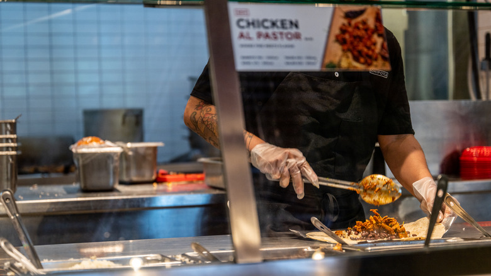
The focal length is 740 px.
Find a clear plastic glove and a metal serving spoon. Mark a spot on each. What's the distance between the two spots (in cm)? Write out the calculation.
Clear plastic glove: pixel (284, 166), depth ≈ 162.9 cm
Metal serving spoon: pixel (366, 188), depth ≈ 171.8 cm
Difference in the image plane ≈ 20.3 cm
Depth difference = 171.8 - 162.9 = 8.9 cm
Total distance = sqrt(difference in the image plane^2 + depth difference^2) = sqrt(20.3^2 + 8.9^2) = 22.2 cm
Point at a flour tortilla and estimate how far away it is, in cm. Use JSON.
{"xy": [410, 227], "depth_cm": 172.5}
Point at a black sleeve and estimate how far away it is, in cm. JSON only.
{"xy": [395, 94], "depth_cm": 177.4}
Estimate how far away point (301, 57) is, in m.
1.43
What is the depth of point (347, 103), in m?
1.79
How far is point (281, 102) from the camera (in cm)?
166.7
